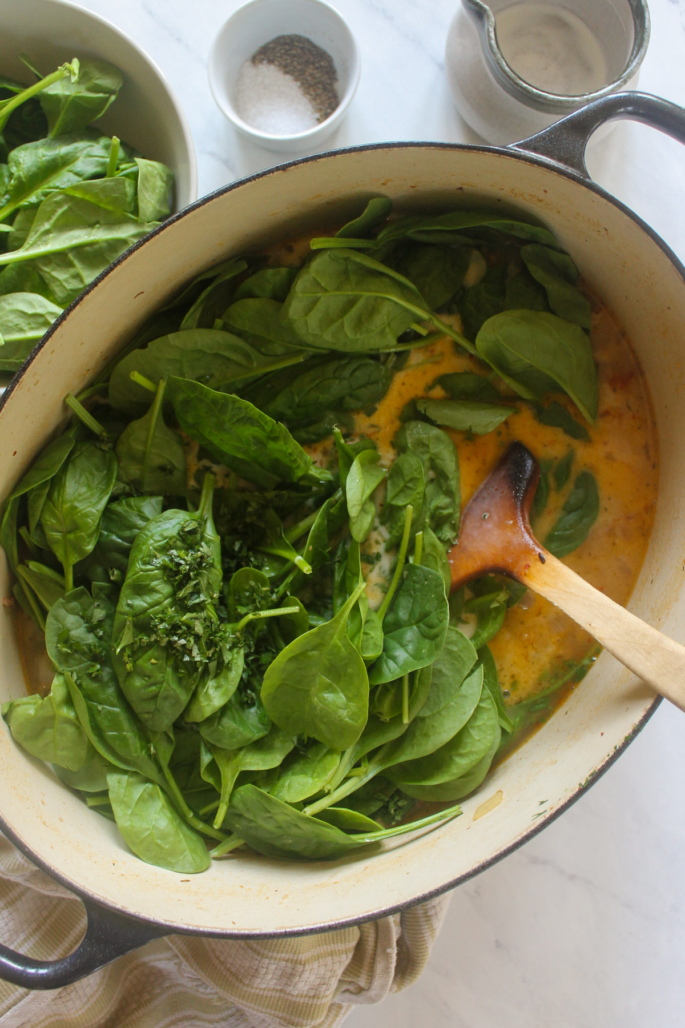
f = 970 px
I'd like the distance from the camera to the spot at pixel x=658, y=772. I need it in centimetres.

The spot at pixel x=658, y=772 sits about 44.5 centimetres away.

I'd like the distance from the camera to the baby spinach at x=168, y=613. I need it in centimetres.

The baby spinach at x=168, y=613 sits about 35.2 centimetres away.

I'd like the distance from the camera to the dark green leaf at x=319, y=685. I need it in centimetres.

The dark green leaf at x=319, y=685 sits about 35.8 centimetres away.

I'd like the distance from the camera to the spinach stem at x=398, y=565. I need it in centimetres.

The spinach stem at x=398, y=565 sits about 37.3 centimetres away.

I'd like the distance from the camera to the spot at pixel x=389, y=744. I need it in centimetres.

The spot at pixel x=389, y=744 sits about 38.3 centimetres away.

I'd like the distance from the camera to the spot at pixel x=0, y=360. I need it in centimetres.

The spot at pixel x=0, y=360 sits about 37.3 centimetres away.

